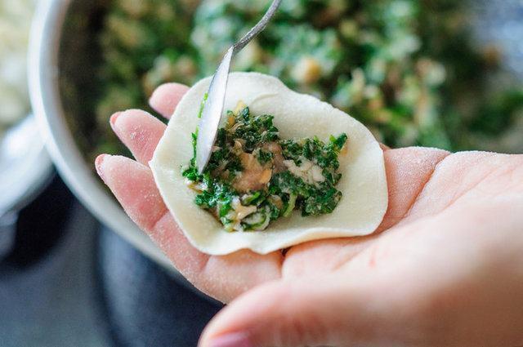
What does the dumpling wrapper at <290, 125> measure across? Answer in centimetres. 9 centimetres
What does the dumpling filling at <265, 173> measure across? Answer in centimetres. 6 centimetres
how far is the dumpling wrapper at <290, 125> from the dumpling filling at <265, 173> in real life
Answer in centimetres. 3 centimetres
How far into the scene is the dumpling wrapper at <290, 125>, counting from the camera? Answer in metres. 0.34 metres
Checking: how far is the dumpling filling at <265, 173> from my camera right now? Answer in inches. 12 inches
